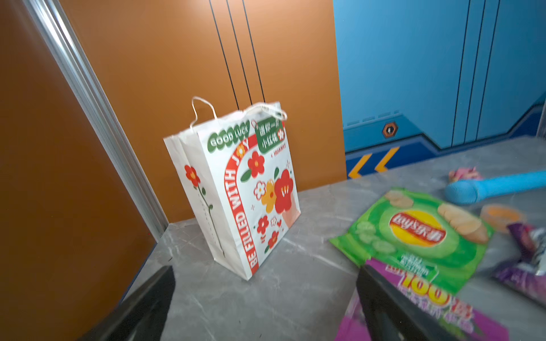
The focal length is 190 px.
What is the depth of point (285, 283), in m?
0.345
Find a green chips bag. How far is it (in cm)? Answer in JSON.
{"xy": [416, 232], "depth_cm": 35.6}
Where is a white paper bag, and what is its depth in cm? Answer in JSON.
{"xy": [230, 155], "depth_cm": 30.0}
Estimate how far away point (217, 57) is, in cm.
47.2
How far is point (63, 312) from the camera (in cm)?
33.4
